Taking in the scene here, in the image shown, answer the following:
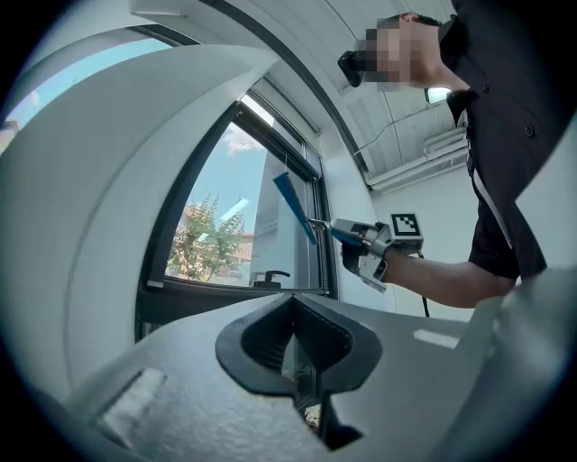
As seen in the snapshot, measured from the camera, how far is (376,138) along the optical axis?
146.6cm

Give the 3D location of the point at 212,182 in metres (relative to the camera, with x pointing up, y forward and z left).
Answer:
(0.174, 0.465, 0.299)

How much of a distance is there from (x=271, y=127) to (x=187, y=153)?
525 millimetres

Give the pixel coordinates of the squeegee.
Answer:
(294, 207)

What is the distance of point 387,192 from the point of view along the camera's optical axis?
6.626 ft

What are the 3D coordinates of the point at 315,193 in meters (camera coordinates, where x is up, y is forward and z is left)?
(0.234, 0.893, -0.165)

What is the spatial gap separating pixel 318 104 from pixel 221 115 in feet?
3.61

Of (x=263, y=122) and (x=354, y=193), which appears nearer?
(x=263, y=122)

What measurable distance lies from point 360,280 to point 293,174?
0.77m

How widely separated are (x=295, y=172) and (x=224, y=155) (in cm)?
51.0

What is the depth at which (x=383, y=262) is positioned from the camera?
216 millimetres

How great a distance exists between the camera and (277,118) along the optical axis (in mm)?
794

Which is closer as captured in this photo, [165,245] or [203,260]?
[165,245]

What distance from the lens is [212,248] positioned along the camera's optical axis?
41.4 cm

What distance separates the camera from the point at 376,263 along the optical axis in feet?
0.71

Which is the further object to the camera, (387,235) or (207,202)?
(207,202)

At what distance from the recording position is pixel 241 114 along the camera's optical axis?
51.9cm

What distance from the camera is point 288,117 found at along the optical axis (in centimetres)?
78.6
